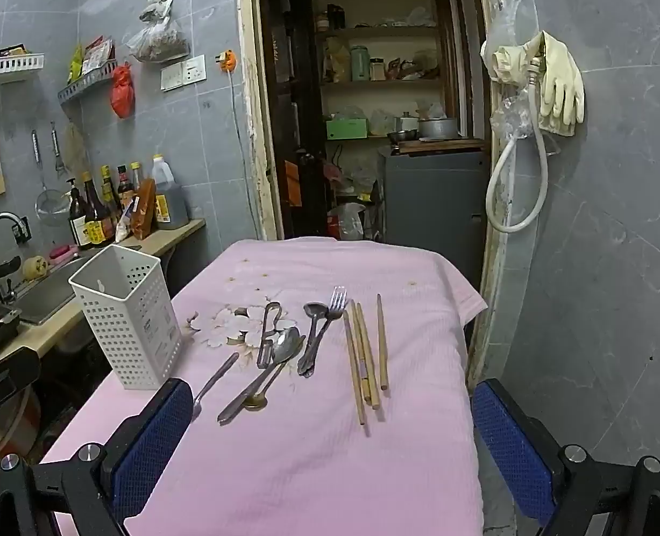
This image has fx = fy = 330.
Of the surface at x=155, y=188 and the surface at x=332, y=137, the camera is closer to the surface at x=155, y=188.
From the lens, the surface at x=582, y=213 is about fifty-seven centimetres away.
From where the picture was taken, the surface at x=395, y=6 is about one hundred sixty-six centimetres away.
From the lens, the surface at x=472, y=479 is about twenty-three centimetres away.
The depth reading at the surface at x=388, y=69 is one hundred eighty-six centimetres.
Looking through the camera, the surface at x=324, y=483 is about twenty-five centimetres away.
